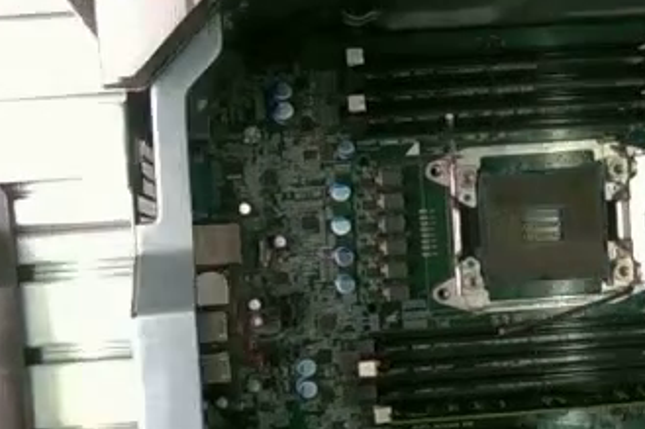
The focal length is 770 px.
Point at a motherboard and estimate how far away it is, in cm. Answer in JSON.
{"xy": [520, 271], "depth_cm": 35.0}
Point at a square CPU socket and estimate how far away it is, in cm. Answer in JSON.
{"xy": [542, 218], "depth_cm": 35.0}
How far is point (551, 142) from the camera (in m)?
0.350
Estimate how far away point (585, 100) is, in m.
0.349
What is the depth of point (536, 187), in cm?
35.0
